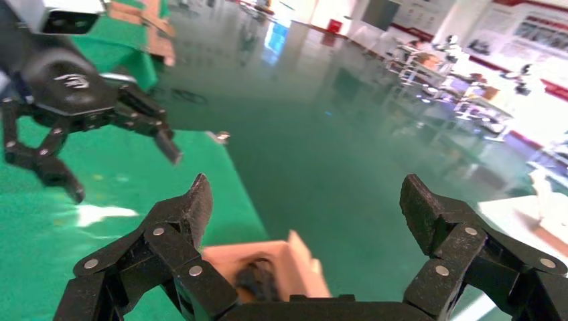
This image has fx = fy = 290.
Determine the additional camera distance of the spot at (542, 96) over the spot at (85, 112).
The spot at (542, 96) is 173 inches farther back.
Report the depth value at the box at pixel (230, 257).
About 23 inches.
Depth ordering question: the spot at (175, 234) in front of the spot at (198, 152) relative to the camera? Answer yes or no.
yes
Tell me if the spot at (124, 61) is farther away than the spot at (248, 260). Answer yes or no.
yes
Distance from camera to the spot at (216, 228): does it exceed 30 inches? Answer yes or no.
no
